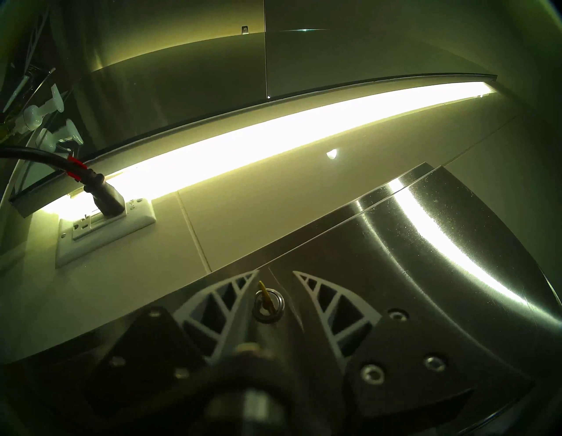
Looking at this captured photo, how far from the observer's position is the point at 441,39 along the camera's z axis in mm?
893

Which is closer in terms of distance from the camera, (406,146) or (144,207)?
(144,207)

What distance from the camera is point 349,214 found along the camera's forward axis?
21.8cm

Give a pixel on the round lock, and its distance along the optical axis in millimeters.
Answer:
[269,307], 136 millimeters

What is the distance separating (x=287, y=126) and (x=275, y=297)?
247 millimetres

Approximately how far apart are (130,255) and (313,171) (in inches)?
8.70

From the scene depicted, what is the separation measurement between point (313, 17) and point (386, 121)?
929 millimetres

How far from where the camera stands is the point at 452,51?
2.901 ft

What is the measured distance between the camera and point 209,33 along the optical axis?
0.760 m

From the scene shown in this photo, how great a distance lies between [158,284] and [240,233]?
0.085 meters

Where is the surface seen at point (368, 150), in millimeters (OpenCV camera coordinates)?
(130, -94, 297)

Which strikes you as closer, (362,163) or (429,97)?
(362,163)

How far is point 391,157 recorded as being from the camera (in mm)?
287

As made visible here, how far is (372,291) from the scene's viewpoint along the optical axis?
0.547 ft

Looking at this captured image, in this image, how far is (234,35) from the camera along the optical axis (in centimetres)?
80.3

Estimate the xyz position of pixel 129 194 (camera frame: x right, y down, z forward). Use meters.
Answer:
(-0.173, -0.026, 0.235)

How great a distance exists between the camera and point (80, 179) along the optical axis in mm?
171

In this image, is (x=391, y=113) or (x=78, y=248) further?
(x=391, y=113)
